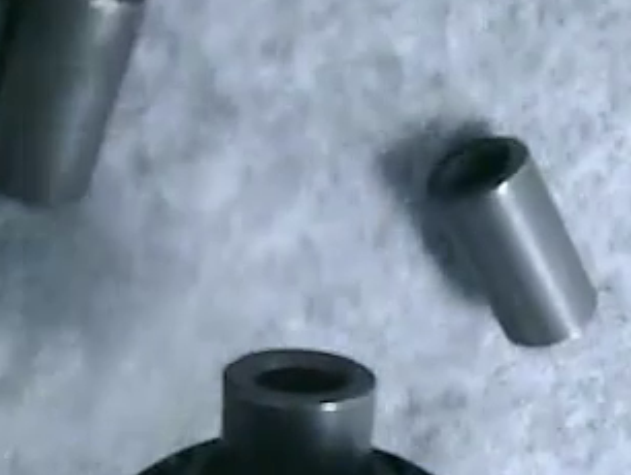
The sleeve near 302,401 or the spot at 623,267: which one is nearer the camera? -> Going with the sleeve near 302,401.
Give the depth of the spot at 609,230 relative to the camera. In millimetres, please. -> I'd say 166 millimetres.
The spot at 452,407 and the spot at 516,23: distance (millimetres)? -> ~77 millimetres
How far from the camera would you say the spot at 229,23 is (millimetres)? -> Roughly 143 millimetres from the viewpoint.
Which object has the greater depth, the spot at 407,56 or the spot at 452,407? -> It would be the spot at 452,407.
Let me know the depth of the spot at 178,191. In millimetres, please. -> About 156 millimetres.
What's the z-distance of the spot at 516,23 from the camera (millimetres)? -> I'd estimate 145 millimetres.
